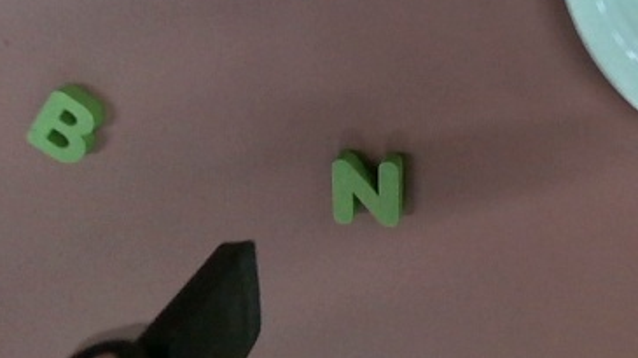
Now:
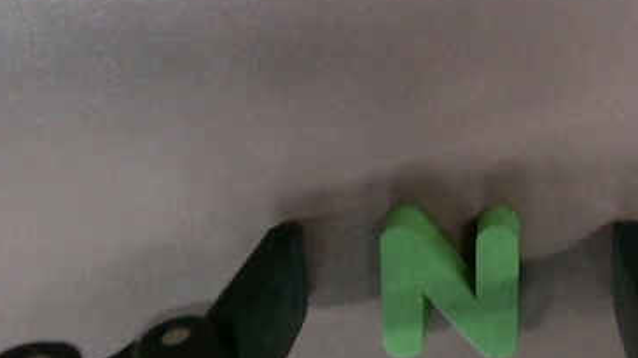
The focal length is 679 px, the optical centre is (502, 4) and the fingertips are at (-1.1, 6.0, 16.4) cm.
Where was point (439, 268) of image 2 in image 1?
[361, 181]
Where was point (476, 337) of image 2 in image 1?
[379, 216]
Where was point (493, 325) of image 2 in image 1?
[387, 210]
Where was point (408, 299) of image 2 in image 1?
[345, 195]
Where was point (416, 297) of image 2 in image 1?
[349, 194]
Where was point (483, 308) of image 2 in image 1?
[382, 201]
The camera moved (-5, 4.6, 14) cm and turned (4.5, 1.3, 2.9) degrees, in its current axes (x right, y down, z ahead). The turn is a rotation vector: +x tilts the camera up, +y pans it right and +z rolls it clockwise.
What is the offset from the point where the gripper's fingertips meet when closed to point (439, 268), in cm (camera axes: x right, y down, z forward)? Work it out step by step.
In image 1: (361, 181)
Lens distortion: small
Without the rotation = (361, 181) rotated by (-4.5, -1.3, -2.9) degrees = (352, 248)
Shift in x = 352 - 439 = -87 px
Pixels from centre = 352 - 502 = -150 px
Depth = (focal length · move right - pixels from centre · move ahead) / shift = (679 · (-5) - (-150) · 14) / (-87) = (-3395 - (-2100)) / (-87) = -1295 / (-87) = 14.9 cm
Right of the camera = (x - centre x) · depth / focal length = (439 - 502) · 14.9 / 679 = -1.4 cm
Down from the camera = (y - centre y) · depth / focal length = (268 - 4) · 14.9 / 679 = 5.8 cm
From the fingertips = (right, down, depth) - fingertips = (-1.4, 5.8, 14.9) - (-1.1, 6.0, 16.4) = (-0.3, -0.2, -1.5) cm
Is that point where the fingertips would close? yes
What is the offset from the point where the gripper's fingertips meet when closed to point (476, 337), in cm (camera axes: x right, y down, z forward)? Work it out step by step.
In image 1: (379, 216)
Lens distortion: small
Without the rotation = (379, 216) rotated by (-4.5, -1.3, -2.9) degrees = (372, 284)
Shift in x = 372 - 476 = -104 px
Pixels from centre = 372 - 502 = -130 px
Depth = (focal length · move right - pixels from centre · move ahead) / shift = (679 · (-5) - (-130) · 14) / (-104) = (-3395 - (-1820)) / (-104) = -1575 / (-104) = 15.1 cm
Right of the camera = (x - centre x) · depth / focal length = (476 - 502) · 15.1 / 679 = -0.6 cm
Down from the camera = (y - centre y) · depth / focal length = (337 - 4) · 15.1 / 679 = 7.4 cm
From the fingertips = (right, down, depth) - fingertips = (-0.6, 7.4, 15.1) - (-1.1, 6.0, 16.4) = (0.5, 1.4, -1.3) cm
Is that point where the fingertips would close? maybe
